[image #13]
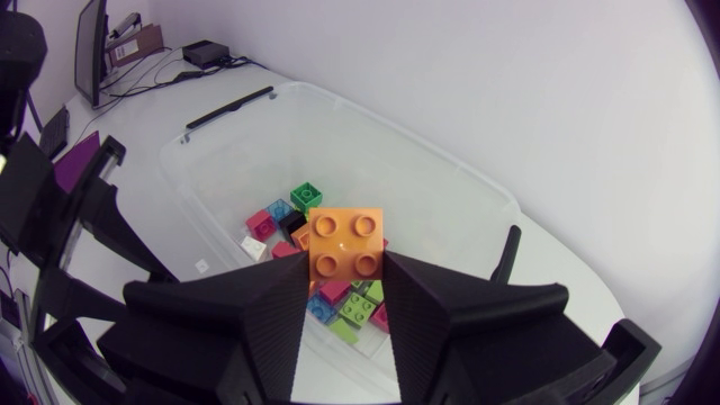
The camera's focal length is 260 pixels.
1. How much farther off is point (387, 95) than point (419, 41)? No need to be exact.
12 cm
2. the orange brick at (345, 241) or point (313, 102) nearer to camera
The orange brick at (345, 241)
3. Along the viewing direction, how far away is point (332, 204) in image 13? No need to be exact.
35 cm
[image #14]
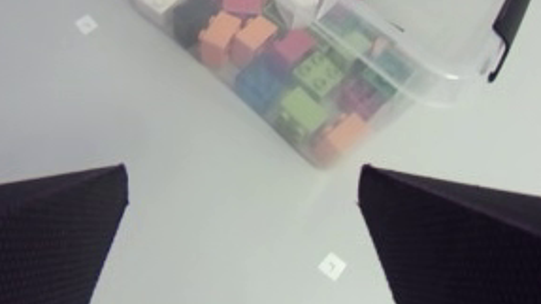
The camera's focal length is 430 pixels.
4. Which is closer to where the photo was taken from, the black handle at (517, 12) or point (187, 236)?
The black handle at (517, 12)
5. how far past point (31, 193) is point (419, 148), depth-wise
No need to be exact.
28 cm
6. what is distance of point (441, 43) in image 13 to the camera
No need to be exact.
39 cm
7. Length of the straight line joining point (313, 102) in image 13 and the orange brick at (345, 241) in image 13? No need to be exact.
22 cm
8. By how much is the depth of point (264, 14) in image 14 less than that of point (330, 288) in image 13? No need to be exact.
5 cm
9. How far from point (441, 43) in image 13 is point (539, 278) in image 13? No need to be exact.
45 cm
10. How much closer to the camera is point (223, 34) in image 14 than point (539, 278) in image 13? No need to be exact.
6 cm
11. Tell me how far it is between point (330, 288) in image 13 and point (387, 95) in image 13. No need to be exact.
42 cm
